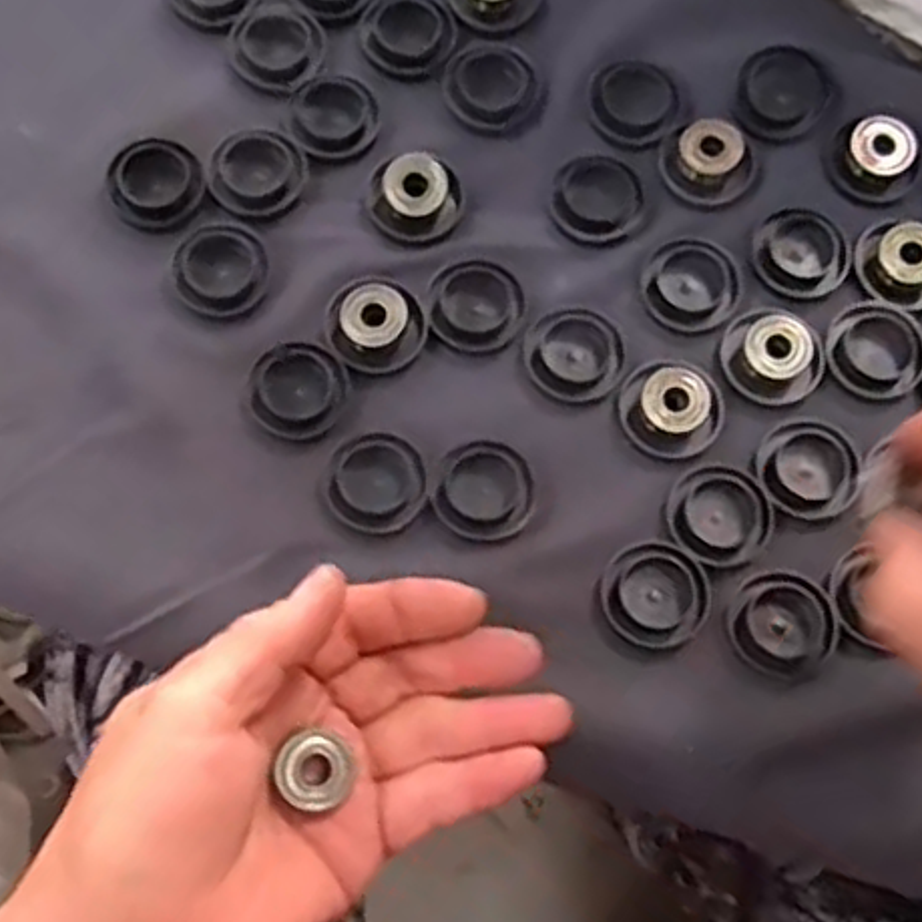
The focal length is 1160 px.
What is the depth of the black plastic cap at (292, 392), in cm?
38.0
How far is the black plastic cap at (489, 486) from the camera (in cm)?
37.2
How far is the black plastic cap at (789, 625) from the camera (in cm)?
36.4
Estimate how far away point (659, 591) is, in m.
0.363
